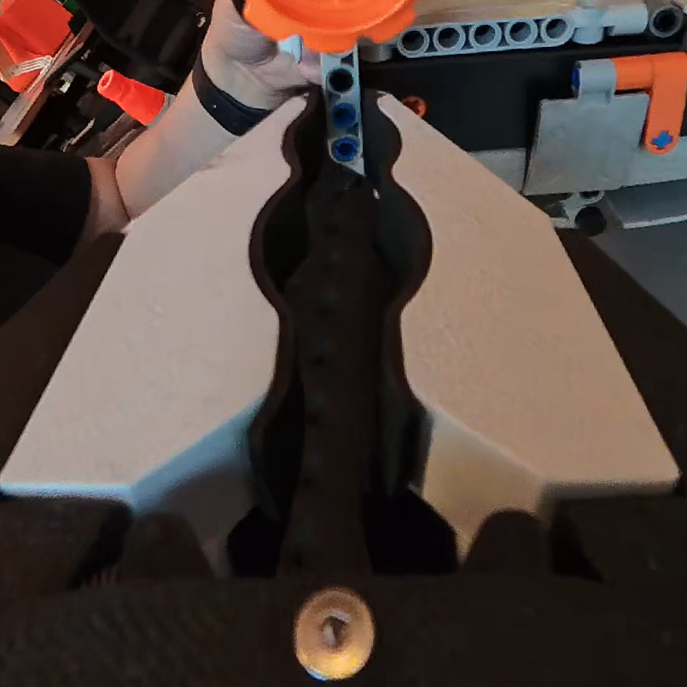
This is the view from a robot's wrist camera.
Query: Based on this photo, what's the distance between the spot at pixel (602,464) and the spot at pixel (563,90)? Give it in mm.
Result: ~102 mm
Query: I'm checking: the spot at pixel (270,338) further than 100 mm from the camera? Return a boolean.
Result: False
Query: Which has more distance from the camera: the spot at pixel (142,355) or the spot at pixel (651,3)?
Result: The spot at pixel (651,3), I'd say.
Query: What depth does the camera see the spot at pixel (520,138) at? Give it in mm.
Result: Its depth is about 151 mm.
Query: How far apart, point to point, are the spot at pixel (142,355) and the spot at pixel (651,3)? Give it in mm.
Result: 128 mm or so.
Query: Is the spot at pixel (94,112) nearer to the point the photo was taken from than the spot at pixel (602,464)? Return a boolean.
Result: False
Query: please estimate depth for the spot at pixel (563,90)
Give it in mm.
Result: Roughly 143 mm.
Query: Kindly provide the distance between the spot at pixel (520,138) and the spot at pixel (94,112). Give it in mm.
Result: ~3380 mm
